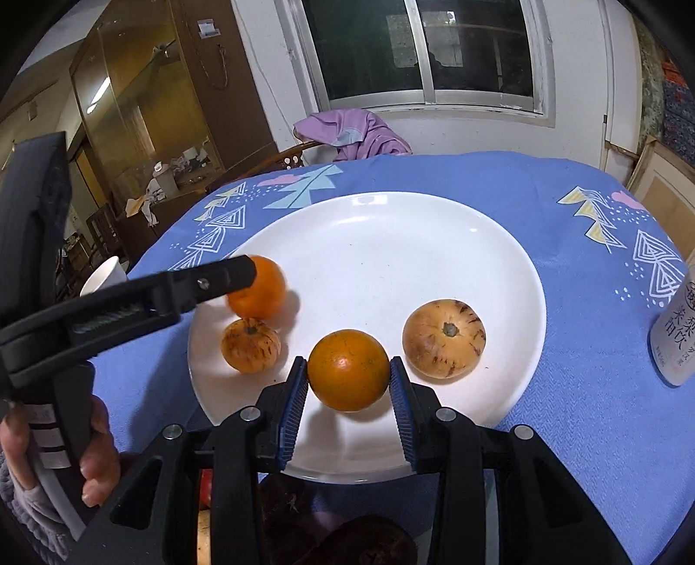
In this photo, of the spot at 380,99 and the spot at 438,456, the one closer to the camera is the spot at 438,456.
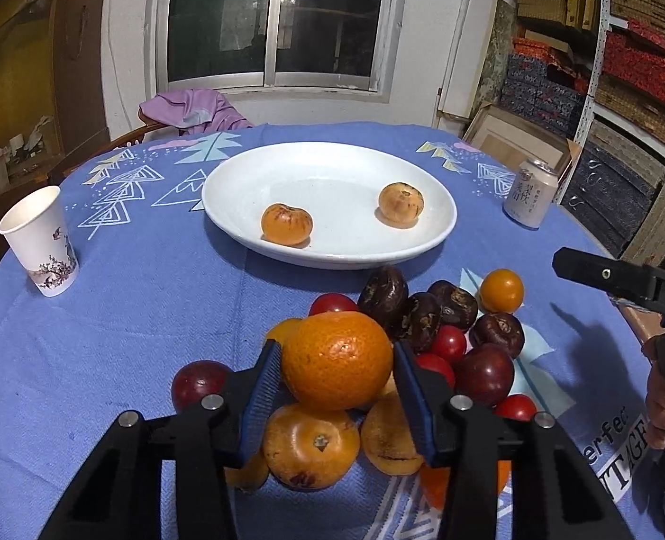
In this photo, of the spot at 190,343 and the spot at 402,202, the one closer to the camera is the spot at 190,343.
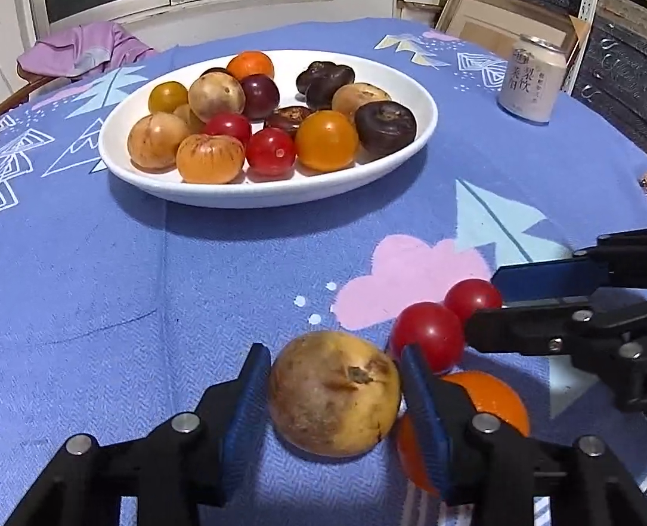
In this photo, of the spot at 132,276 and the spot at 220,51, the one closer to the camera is the spot at 132,276.
